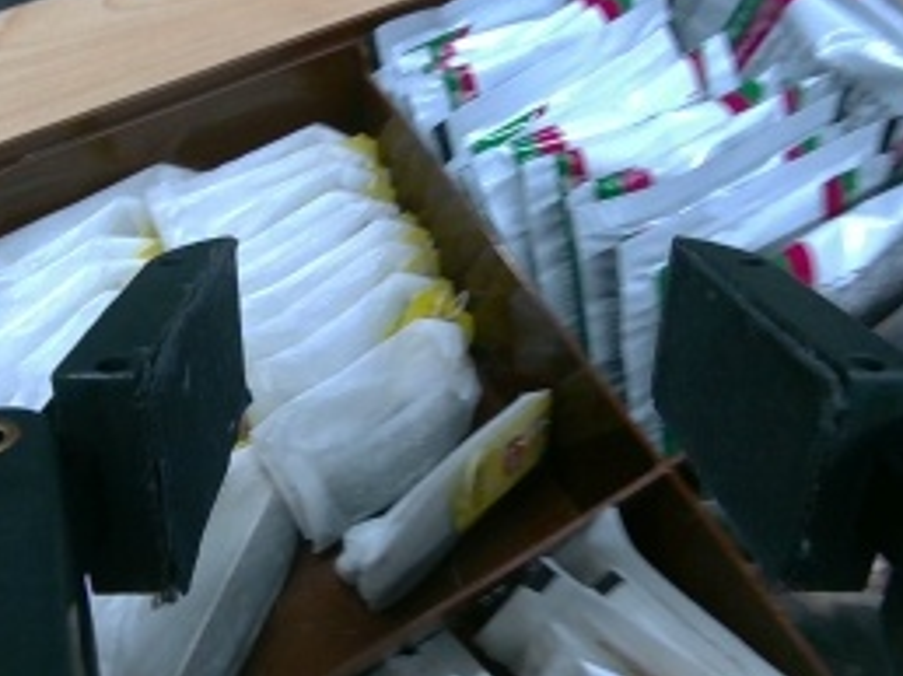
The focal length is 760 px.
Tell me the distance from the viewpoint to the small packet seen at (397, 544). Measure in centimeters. Somewhere near 15.2 centimeters.
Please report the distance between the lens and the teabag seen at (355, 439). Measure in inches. The teabag seen at (355, 439) sits about 6.8 inches away.
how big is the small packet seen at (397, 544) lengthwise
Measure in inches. I'd guess 2.3 inches.
